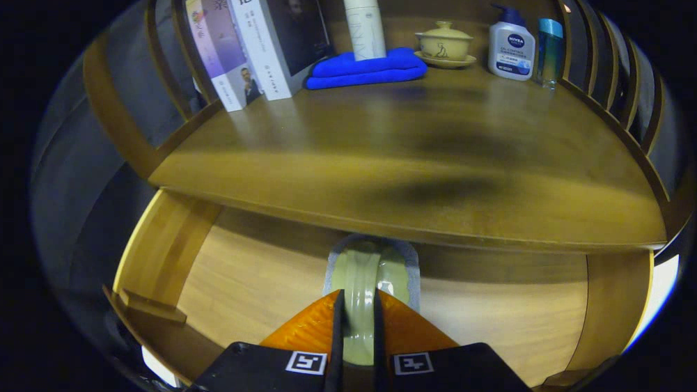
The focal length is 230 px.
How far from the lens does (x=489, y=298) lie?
6.35 inches

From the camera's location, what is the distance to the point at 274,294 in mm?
212

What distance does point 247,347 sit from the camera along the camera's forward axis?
61mm

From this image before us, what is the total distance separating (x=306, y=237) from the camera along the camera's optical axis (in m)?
0.254

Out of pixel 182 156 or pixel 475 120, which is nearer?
pixel 475 120

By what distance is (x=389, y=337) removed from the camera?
0.256 ft

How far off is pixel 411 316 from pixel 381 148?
0.377 ft

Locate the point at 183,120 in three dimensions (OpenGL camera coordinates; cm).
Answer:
(-23.3, 12.2, -24.0)

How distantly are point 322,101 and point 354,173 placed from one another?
132mm

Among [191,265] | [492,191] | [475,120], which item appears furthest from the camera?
[191,265]

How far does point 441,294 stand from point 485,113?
187 millimetres

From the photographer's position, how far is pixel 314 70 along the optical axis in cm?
23.2

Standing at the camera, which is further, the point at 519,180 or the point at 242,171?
the point at 242,171

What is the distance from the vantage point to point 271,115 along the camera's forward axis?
22.0 cm

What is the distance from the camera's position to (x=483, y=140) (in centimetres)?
13.2

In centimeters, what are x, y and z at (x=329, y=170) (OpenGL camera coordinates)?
(-1.2, 1.8, -13.9)

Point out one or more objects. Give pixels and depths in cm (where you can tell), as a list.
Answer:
- pale green cup (359, 278)
- open drawer (248, 285): 22.2 cm
- folded blue cloth (366, 67): 21.6 cm
- pump bottle (363, 17)
- lidded tea bowl (444, 42): 20.6 cm

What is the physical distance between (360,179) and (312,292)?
151 millimetres
